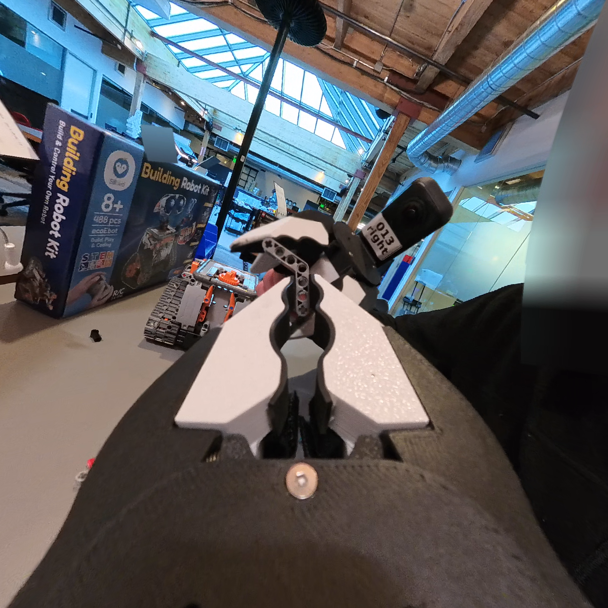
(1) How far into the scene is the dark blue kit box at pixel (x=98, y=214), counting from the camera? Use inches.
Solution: 11.5 inches
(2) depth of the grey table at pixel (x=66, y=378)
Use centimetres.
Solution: 24.8 centimetres
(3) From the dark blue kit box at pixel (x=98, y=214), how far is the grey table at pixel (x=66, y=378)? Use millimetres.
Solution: 181 millimetres
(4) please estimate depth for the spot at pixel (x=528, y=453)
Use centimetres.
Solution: 26.4 centimetres
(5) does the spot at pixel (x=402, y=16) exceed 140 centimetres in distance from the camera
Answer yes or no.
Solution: Yes
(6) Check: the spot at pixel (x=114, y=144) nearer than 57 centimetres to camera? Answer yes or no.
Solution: Yes
